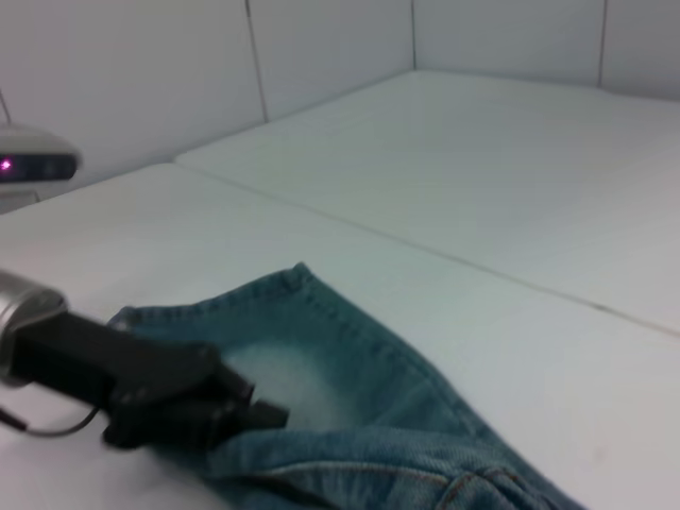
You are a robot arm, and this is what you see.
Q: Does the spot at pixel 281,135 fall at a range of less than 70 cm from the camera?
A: No
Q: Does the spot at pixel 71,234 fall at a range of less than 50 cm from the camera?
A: No
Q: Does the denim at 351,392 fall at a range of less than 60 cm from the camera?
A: Yes
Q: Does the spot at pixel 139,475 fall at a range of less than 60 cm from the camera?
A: Yes
